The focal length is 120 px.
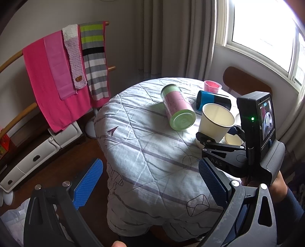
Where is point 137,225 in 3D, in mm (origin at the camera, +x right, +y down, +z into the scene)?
(-30, 242, 205)

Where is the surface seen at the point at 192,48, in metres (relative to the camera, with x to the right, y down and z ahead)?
(0.337, -0.611, 0.738)

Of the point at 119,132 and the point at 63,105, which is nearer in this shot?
the point at 119,132

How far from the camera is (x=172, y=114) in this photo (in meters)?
0.257

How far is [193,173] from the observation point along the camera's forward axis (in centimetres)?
19.7

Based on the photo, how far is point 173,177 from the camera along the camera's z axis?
0.195m

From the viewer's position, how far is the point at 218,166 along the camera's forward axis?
14.1cm

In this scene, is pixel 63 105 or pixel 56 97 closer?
pixel 56 97

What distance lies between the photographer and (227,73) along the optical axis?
677 mm

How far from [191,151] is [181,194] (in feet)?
0.317

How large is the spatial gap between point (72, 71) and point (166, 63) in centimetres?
85.8

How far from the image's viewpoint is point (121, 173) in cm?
20.6

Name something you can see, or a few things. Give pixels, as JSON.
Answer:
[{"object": "towel rack", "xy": [29, 109]}]

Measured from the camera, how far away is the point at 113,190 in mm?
229

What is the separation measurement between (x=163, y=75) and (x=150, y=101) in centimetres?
91.0

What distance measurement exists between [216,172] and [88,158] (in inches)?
44.23

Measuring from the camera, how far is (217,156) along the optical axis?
5.61 inches

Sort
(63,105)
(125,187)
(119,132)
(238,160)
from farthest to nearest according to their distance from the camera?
(63,105), (119,132), (125,187), (238,160)
